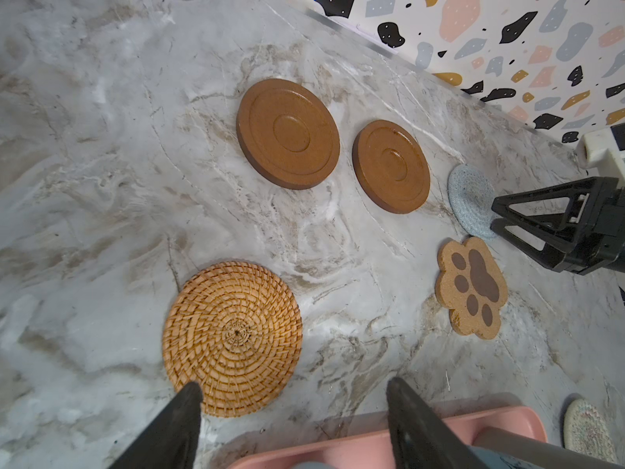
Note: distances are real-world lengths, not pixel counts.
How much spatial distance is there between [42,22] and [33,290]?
192 millimetres

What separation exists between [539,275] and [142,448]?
52.5 cm

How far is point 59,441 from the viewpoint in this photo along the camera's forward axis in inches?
5.46

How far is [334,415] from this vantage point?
21.9 cm

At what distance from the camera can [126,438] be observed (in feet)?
0.504

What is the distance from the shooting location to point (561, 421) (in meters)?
0.358

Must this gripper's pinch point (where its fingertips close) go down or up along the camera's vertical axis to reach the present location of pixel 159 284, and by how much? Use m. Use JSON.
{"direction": "up", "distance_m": 0.019}

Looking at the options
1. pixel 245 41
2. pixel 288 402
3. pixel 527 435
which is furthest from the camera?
pixel 527 435

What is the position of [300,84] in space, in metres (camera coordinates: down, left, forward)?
(-0.155, 0.015, 0.299)

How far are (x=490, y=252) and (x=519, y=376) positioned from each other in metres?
0.146

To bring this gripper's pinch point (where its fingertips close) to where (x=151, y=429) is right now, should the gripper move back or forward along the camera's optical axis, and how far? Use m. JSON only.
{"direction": "back", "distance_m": 0.027}

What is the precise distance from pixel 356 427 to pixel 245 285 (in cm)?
15.1

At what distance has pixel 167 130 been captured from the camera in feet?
0.707

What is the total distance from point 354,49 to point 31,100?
0.340m

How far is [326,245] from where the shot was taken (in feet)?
0.847

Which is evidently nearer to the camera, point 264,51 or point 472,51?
point 264,51

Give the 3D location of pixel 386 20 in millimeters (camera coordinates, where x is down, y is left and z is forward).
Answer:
(-281, -102, 391)

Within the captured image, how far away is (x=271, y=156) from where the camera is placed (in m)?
0.245

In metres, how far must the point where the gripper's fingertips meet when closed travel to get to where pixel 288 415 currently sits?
0.137

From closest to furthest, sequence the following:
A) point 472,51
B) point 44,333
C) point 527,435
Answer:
point 44,333 < point 527,435 < point 472,51

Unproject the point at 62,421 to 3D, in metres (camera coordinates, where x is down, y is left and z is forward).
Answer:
(0.104, 0.149, 0.142)

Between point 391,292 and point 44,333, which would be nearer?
point 44,333

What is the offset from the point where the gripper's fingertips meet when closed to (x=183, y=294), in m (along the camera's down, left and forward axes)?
(-0.012, 0.088, 0.093)

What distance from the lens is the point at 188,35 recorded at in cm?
24.9

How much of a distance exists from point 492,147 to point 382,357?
0.387 metres

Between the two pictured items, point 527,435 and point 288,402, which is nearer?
point 288,402

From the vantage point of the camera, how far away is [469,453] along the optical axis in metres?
0.063
